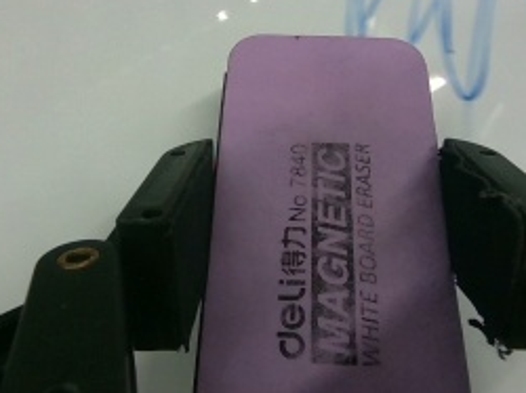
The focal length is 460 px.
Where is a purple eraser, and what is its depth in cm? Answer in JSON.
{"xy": [331, 326], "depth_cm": 7.7}
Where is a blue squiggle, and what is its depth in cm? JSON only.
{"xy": [428, 15], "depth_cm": 15.9}
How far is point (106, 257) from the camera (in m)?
0.07
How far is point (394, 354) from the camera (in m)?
0.08
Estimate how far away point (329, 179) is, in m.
0.09
